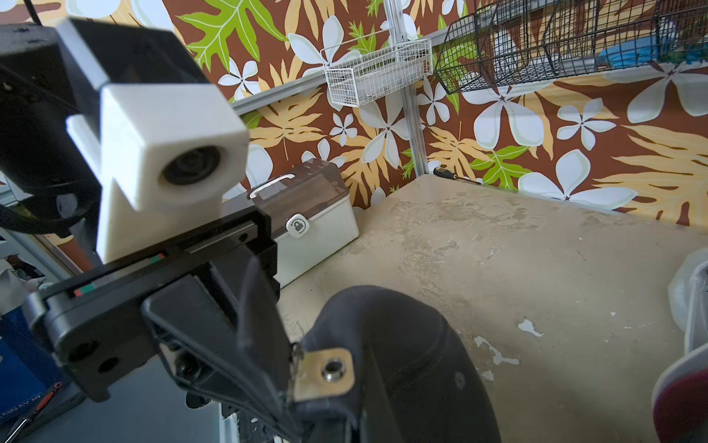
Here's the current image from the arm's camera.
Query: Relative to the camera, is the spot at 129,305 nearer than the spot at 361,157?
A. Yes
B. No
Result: A
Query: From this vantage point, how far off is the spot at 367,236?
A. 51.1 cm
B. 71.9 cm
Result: B
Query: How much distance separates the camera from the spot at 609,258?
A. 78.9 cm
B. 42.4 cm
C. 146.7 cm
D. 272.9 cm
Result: B
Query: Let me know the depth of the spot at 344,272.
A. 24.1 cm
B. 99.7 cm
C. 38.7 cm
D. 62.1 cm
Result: D
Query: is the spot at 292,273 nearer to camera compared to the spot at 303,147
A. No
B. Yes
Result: B
